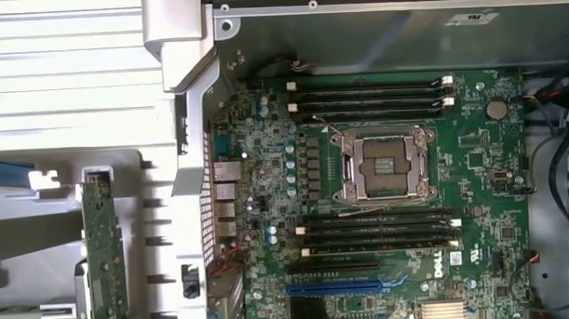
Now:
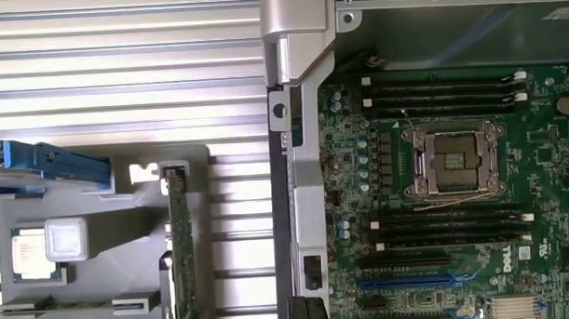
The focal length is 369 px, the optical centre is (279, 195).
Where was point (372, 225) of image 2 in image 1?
[298, 231]
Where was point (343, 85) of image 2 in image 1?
[271, 89]
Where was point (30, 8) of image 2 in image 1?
out of view
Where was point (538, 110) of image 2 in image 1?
[469, 114]
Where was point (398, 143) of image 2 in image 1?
[327, 148]
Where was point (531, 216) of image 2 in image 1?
[458, 221]
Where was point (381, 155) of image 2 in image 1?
[309, 160]
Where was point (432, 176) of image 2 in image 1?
[361, 181]
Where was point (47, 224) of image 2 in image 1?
out of view
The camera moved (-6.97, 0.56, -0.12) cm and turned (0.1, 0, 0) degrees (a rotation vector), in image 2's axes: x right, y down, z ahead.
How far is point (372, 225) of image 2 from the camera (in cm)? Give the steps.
Same point in image 1: (298, 231)
Lens distortion: small
Without the rotation = (298, 231) rotated by (-0.1, 0, 0) degrees = (298, 232)
Parallax in x = 298 - 372 = -74 px
Pixels from centre = 298 - 279 = 19 px
Depth = (focal length * move right - pixels from centre * move ahead) / parallax = (369 * (-6.97) - 19 * (-0.12)) / (-74) = (-2571.93 - (-2.28)) / (-74) = -2569.65 / (-74) = 34.7 cm
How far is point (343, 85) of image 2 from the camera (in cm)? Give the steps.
Same point in image 1: (271, 89)
Lens distortion: small
Without the rotation = (271, 89) rotated by (-0.1, 0, 0) degrees = (271, 90)
Parallax in x = 271 - 343 = -72 px
Pixels from centre = 271 - 279 = -8 px
Depth = (focal length * move right - pixels from centre * move ahead) / parallax = (369 * (-6.97) - (-8) * (-0.12)) / (-72) = (-2571.93 - 0.96) / (-72) = -2572.89 / (-72) = 35.7 cm
